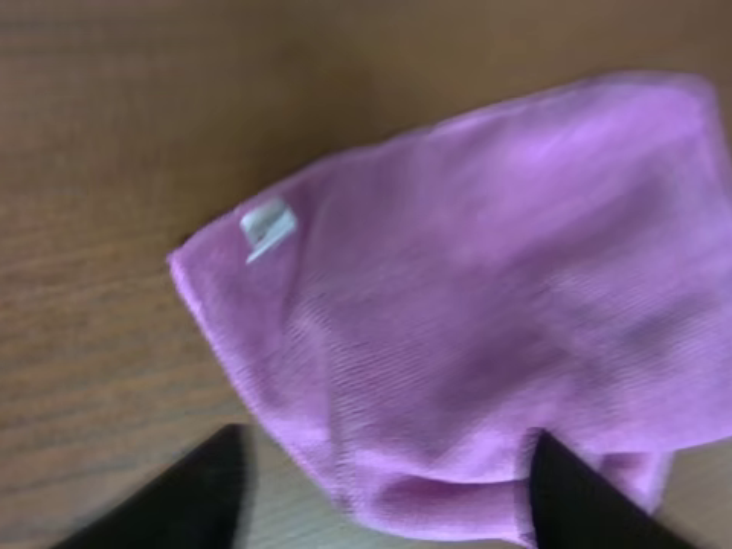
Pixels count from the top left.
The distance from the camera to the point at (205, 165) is 21.9 cm.
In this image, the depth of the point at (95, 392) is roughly 20.0 cm.
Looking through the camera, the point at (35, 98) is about 21.0 cm away.
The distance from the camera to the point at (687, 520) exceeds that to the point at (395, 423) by 5.5 cm.
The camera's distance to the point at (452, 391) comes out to 18.9 cm.
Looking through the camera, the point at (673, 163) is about 25.8 cm away.
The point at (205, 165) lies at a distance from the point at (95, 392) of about 10.4 cm.
